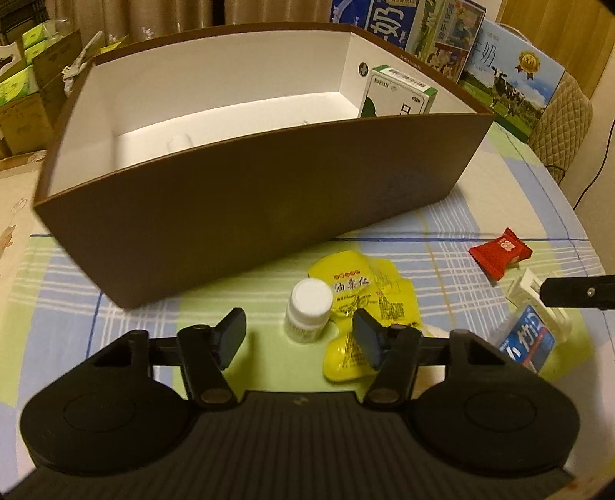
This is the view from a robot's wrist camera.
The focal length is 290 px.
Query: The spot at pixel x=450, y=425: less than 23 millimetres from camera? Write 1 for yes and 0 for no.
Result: 0
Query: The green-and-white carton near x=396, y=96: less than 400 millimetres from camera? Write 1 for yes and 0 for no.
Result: 1
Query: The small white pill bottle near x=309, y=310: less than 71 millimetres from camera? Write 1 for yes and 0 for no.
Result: 0
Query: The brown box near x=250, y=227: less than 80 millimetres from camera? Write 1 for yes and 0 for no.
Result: 0
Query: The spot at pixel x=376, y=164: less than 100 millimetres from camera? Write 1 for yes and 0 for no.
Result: 0
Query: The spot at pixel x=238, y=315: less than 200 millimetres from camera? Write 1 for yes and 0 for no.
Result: 1
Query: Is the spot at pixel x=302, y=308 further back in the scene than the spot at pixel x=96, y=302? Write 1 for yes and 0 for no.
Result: 0
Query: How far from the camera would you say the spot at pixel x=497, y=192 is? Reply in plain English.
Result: Around 322 millimetres.
